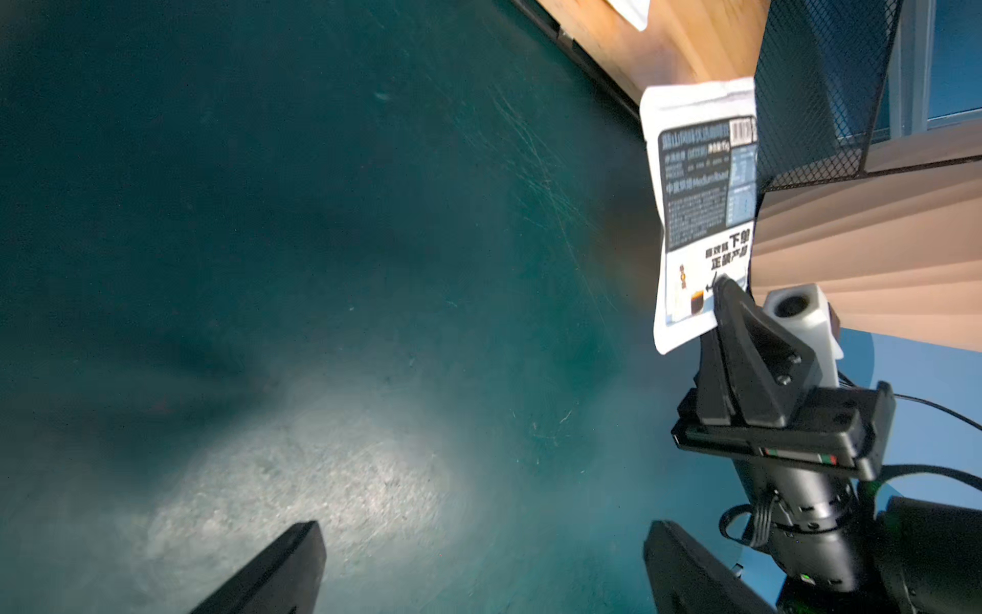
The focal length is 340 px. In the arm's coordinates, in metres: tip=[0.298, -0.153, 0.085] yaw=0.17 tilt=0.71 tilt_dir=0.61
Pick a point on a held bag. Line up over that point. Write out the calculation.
Held bag: at (701, 213)
Going straight down, the gripper lands at: (386, 416)
Error right in the image ~ 0.152 m
Error up in the image ~ 0.083 m
Image right, in the arm's axes = (cos(yaw), sin(yaw)) = (cos(0.17), sin(0.17)) = (0.986, 0.169)
Image up, in the arm's axes = (-sin(yaw), cos(yaw)) = (-0.169, 0.986)
Move = error right * image right + error up * image up = 0.152 * (0.986, 0.169) + 0.083 * (-0.169, 0.986) = (0.136, 0.108) m
Target = tip + move = (0.298, -0.153) + (0.136, 0.108) = (0.434, -0.045) m
Distance to move = sqrt(0.136**2 + 0.108**2) = 0.174 m
Already lined up (within 0.02 m)? 0.174 >= 0.02, so no
